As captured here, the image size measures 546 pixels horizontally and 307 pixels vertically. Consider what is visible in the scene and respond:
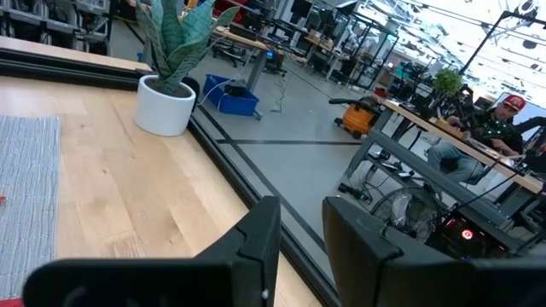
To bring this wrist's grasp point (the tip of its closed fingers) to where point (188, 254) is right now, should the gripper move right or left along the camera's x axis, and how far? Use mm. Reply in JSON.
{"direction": "left", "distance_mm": 110}

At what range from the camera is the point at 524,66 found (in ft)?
11.573

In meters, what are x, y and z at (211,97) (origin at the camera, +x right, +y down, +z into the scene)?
(-0.732, -0.643, 3.124)

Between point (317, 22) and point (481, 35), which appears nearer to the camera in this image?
point (481, 35)

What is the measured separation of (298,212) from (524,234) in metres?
1.539

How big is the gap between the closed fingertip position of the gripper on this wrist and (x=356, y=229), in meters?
0.038

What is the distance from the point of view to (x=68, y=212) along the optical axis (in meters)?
0.294

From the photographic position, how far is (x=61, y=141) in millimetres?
377

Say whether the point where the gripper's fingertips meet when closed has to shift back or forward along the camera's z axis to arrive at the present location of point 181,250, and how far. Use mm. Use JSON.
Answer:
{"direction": "forward", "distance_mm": 205}

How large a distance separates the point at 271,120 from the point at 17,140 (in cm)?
307.1

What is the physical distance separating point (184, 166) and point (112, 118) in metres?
0.162

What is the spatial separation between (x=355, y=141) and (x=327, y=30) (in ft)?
8.218

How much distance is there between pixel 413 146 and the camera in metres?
2.959

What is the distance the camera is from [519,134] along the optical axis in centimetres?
214.3

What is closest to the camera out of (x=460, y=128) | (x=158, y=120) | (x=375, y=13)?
(x=158, y=120)

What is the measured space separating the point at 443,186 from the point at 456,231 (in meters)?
0.350

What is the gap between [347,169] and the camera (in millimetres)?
2970

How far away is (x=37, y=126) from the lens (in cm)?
38.1

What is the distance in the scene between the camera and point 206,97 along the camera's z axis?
316.8 cm

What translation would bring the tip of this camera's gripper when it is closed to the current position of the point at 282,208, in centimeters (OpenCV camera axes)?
(4.0, 37.4, 189.7)

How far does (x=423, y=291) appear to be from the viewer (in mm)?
46

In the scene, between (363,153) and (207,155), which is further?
(363,153)

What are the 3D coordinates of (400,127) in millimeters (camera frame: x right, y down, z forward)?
(1315, -284, 2901)

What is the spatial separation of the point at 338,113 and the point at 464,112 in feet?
9.067

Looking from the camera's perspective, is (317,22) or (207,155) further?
(317,22)

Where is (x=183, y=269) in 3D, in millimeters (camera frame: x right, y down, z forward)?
(-12, 15, 35)

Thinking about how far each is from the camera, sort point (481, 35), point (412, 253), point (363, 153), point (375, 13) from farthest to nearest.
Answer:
1. point (375, 13)
2. point (481, 35)
3. point (363, 153)
4. point (412, 253)
